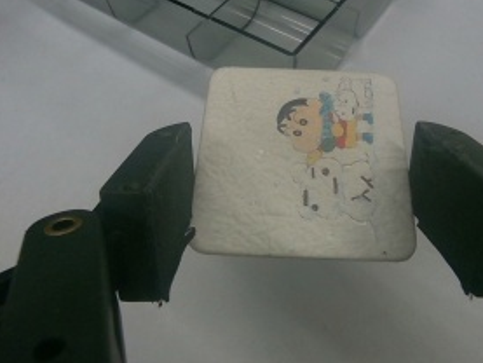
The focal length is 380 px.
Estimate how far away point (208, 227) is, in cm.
8.7
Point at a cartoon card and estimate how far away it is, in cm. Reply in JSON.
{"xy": [302, 189], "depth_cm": 9.1}
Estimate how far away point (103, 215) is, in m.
0.07
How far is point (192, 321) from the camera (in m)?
0.14
